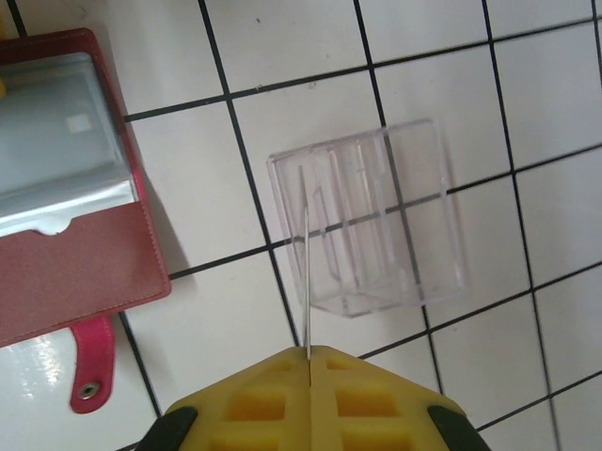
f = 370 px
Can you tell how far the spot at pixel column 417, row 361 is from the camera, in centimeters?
about 28.5 cm

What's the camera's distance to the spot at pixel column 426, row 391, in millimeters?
about 66 mm

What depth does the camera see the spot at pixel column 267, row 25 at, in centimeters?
about 23.4 cm

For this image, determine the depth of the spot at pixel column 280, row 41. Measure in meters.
about 0.237 m

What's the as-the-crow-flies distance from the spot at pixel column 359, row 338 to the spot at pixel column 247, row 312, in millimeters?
about 85 mm

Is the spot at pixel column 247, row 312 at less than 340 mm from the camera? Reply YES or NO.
YES

